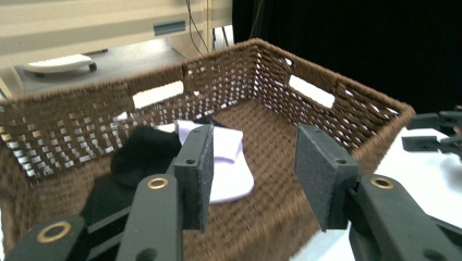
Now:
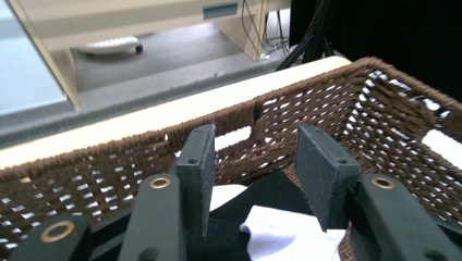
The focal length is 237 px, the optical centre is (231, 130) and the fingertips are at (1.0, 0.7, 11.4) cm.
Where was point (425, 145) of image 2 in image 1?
[290, 86]
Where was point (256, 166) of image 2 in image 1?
[190, 112]
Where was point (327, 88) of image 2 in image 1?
[231, 58]
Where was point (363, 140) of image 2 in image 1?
[264, 95]
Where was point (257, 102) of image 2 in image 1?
[183, 64]
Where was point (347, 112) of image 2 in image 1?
[251, 77]
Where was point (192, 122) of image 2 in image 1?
[141, 73]
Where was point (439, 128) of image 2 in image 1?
[293, 73]
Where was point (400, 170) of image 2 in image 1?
[284, 108]
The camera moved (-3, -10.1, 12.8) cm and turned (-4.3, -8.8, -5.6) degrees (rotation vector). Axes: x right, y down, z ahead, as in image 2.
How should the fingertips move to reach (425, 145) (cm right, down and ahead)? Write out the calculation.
Match in image 1: (290, 86)
Lens distortion: small
With the camera's turn undone = (290, 86) rotated by (4.3, 8.8, 5.6) degrees = (337, 73)
Shift in x = 337 - 425 = -88 px
Pixels from centre = 337 - 231 = 106 px
Depth = (focal length * move right - pixels from centre * move ahead) / shift = (237 * (-3) - 106 * 12.8) / (-88) = (-711 - 1356.8) / (-88) = -2067.8 / (-88) = 23.5 cm
Right of the camera ≈ 19.5 cm
Down from the camera ≈ 1.5 cm
From the fingertips = (right, down, depth) - fingertips = (19.5, 1.5, 23.5) - (1.0, 0.7, 11.4) = (18.5, 0.8, 12.1) cm
Would the fingertips close on that exact spot? no
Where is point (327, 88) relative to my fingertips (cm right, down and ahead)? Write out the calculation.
Match in image 1: (231, 58)
Lens distortion: small
With the camera's turn undone = (231, 58) rotated by (4.3, 8.8, 5.6) degrees = (276, 39)
Shift in x = 276 - 327 = -51 px
Pixels from centre = 276 - 231 = 45 px
Depth = (focal length * move right - pixels from centre * move ahead) / shift = (237 * (-3) - 45 * 12.8) / (-51) = (-711 - 576) / (-51) = -1287 / (-51) = 25.2 cm
Right of the camera = (x - centre x) * depth / focal length = (327 - 231) * 25.2 / 237 = 10.2 cm
Down from the camera = (y - centre y) * depth / focal length = (88 - 130) * 25.2 / 237 = -4.5 cm
From the fingertips = (right, down, depth) - fingertips = (10.2, -4.5, 25.2) - (1.0, 0.7, 11.4) = (9.2, -5.2, 13.8) cm
Would the fingertips close on that exact spot? no
